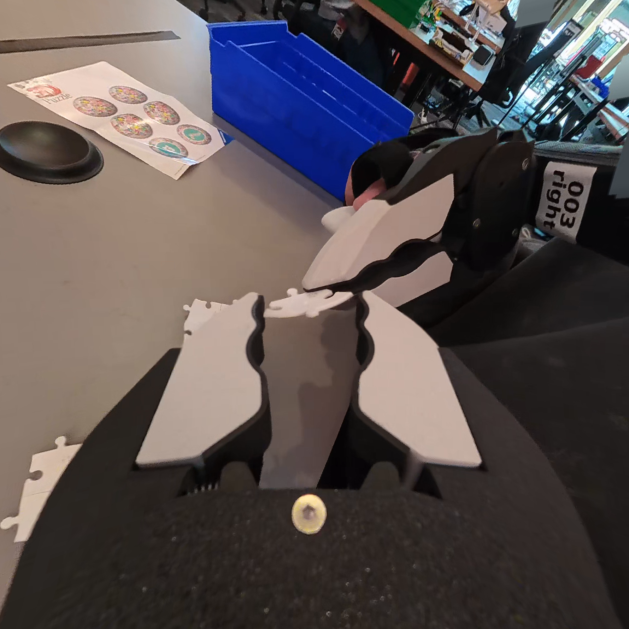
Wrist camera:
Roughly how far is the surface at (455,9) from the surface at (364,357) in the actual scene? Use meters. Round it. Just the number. 3.13
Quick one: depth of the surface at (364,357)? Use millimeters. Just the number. 100
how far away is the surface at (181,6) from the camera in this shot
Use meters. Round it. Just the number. 0.62
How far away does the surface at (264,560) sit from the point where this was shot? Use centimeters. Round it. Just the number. 4
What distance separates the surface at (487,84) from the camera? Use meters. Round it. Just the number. 2.88
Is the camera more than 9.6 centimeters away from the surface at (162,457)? nope
